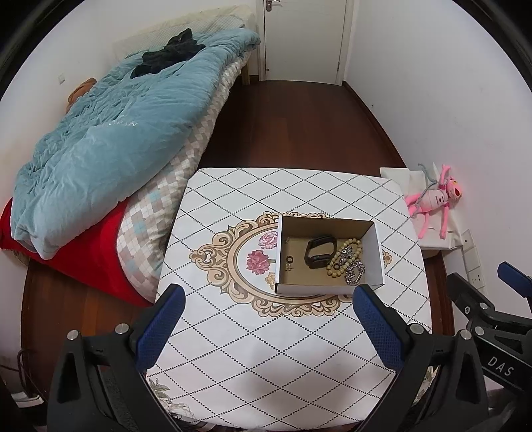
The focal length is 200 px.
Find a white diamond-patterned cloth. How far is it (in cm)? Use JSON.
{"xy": [248, 357], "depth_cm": 29.1}
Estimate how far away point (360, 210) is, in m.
0.435
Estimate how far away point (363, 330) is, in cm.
30.7
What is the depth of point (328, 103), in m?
1.557
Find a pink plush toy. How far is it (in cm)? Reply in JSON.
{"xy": [427, 201], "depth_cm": 69.6}
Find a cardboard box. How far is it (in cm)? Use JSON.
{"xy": [294, 237], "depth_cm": 40.1}
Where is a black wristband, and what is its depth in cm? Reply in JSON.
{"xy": [316, 261], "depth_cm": 34.8}
